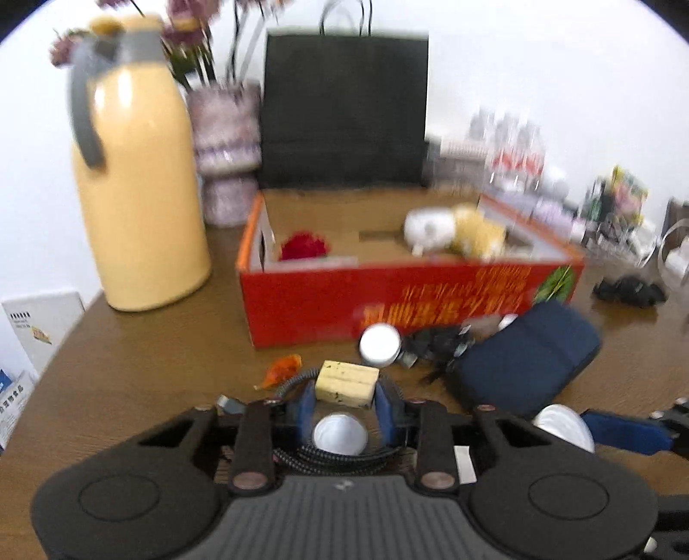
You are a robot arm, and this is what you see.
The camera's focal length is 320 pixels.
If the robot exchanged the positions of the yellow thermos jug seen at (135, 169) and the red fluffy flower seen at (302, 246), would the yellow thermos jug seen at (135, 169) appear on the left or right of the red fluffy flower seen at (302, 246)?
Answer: right
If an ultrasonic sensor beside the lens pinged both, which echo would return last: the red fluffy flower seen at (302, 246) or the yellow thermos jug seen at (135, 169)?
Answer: the red fluffy flower
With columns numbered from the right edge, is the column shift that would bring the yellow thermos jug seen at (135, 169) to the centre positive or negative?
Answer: negative
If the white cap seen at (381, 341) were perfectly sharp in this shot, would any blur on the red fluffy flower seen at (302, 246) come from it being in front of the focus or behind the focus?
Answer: behind the focus
